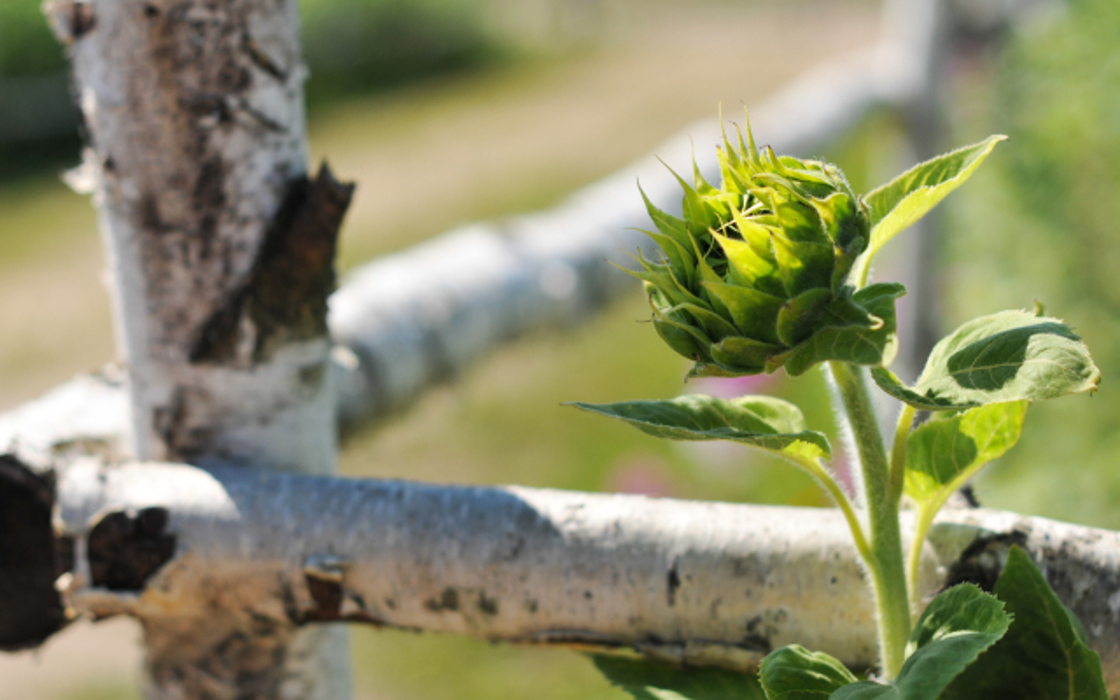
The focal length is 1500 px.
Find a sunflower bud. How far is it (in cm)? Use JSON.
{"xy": [758, 263], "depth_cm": 44.7}
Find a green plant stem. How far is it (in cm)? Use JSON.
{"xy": [879, 517], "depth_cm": 48.4}
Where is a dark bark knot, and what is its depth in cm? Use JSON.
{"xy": [284, 277], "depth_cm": 69.2}
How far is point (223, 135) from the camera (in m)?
0.671
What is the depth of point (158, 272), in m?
0.690
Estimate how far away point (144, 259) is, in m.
0.691
